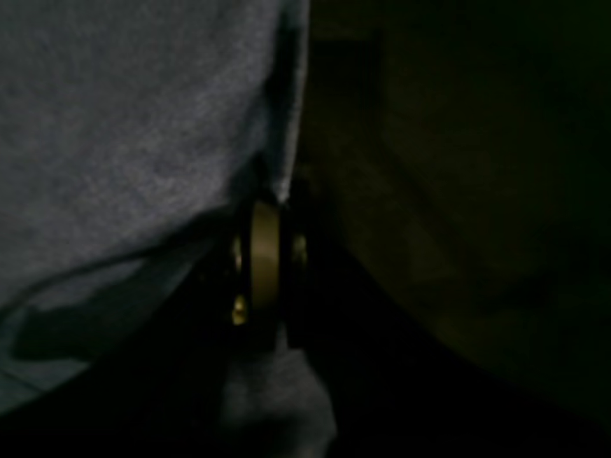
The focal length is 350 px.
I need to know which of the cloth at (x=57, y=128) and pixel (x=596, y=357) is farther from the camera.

pixel (x=596, y=357)

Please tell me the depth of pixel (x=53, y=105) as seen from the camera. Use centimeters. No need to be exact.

10 centimeters

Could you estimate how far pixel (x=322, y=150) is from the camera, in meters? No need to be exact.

0.12 meters

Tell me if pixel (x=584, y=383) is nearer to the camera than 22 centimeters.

yes

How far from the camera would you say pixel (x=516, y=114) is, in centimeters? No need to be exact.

13 centimeters

